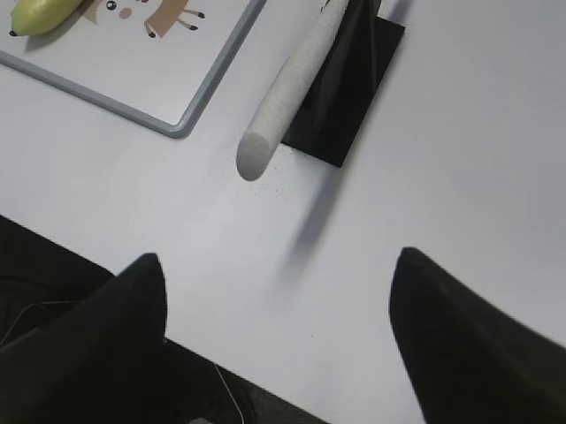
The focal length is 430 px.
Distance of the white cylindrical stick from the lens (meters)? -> approx. 0.221 m
